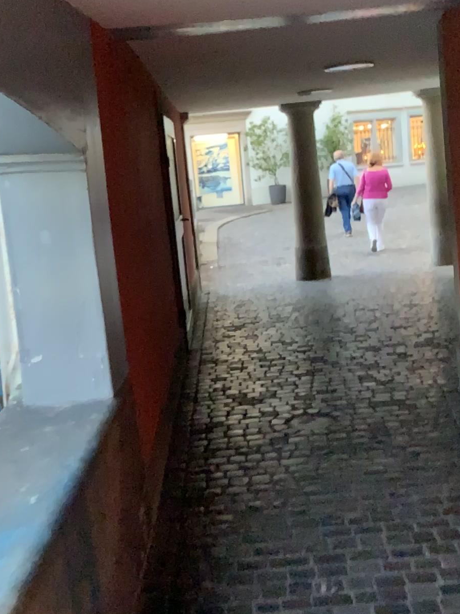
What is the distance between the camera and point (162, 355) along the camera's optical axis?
4.11 meters

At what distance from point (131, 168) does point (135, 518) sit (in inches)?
63.7

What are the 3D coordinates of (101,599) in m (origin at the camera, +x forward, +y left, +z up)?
(2.29, 0.36, -0.80)

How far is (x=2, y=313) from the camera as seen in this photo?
2782 mm

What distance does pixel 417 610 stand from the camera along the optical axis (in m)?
2.52

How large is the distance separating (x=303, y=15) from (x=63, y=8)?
3.41 feet

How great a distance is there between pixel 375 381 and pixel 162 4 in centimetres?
294

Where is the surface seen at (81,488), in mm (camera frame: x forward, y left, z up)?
(2161, 388, -476)

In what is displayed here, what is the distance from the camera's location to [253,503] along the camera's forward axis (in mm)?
3417

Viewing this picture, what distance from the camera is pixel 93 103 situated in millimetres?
2792

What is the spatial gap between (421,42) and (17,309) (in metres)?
2.39

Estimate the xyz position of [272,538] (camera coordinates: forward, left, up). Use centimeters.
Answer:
(309, -16, -86)

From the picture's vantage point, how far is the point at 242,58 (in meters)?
4.33

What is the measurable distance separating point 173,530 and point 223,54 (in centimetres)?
244

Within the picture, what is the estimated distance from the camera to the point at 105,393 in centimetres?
278

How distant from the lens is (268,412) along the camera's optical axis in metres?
4.65

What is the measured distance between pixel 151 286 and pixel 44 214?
1291 mm

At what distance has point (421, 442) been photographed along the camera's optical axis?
3.94 metres
